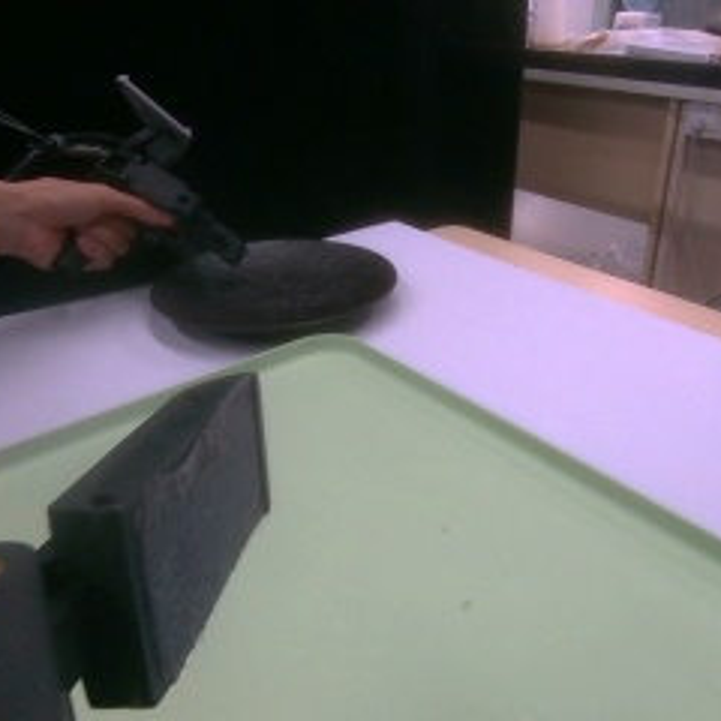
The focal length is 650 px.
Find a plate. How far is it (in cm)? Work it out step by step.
Pixel: (301, 286)
Edge pixels: (151, 293), (394, 281)
Apparent size = √((394 − 151)² + (293 − 281)²) = 243 px
Physical size ≈ 20.6 cm
Depth = focal length × physical size / apparent size = 650 × 20.6 / 243 = 55.1 cm
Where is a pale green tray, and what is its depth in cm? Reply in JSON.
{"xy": [464, 587], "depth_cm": 29.7}
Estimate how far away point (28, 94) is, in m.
0.659
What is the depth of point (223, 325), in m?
0.503
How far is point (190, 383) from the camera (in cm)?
45.2
